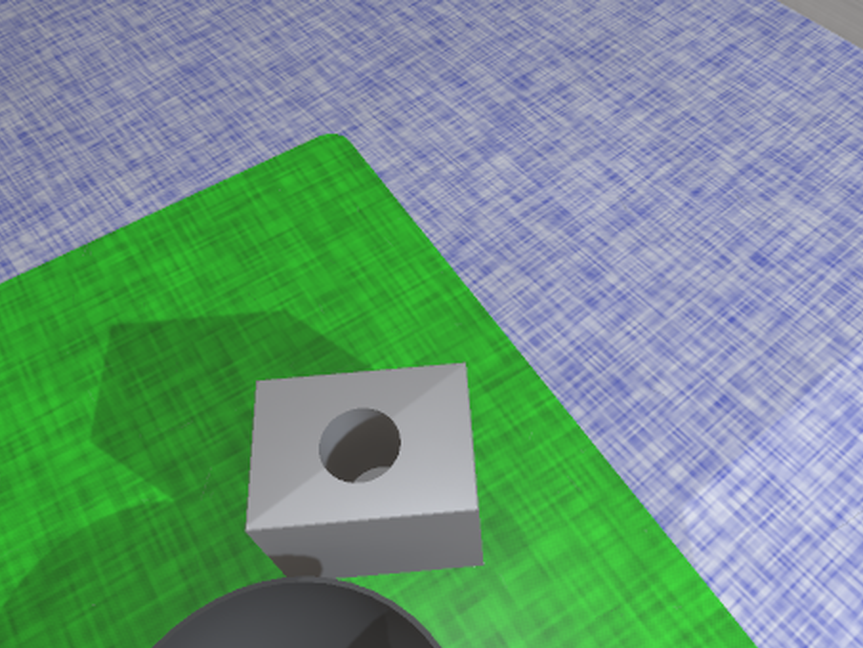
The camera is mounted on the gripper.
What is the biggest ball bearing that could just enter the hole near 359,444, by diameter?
3.0 cm
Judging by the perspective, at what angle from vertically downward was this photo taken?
34°
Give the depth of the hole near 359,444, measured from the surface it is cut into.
5.7 cm
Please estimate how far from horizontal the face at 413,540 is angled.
90°
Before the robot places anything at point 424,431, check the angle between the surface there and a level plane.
0°
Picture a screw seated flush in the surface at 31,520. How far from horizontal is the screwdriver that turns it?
90°
